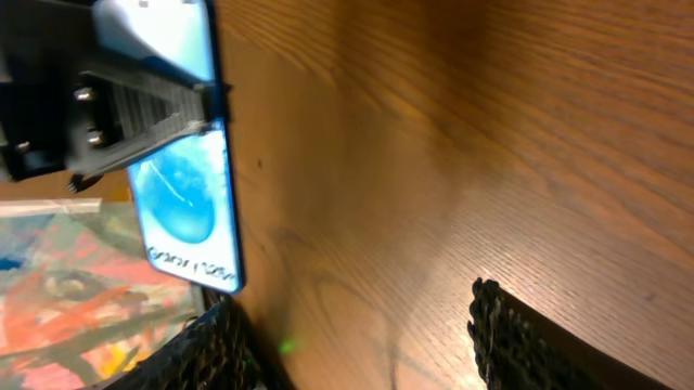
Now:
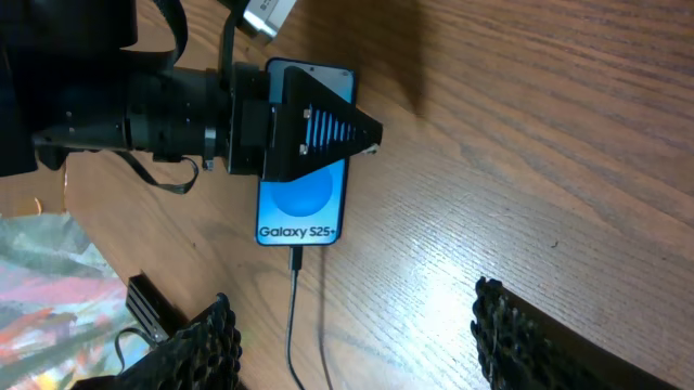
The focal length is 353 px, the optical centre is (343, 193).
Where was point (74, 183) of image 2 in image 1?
hidden
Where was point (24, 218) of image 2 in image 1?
[118, 204]
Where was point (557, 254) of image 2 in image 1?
[653, 307]
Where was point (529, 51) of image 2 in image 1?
[636, 89]
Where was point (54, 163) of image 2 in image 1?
moved
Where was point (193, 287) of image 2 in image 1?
[257, 288]
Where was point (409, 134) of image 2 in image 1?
[491, 164]
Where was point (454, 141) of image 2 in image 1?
[540, 175]
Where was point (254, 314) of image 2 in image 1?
[313, 321]
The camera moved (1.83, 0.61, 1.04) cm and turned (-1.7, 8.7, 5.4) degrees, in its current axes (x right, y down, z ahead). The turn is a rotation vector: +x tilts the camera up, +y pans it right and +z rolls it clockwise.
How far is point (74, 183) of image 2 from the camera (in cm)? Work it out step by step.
Match in image 1: hidden, so can't triangulate
Depth ≈ 73.6 cm
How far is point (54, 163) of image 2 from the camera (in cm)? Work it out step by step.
Match in image 1: it moved, so can't triangulate
Depth ≈ 19.9 cm
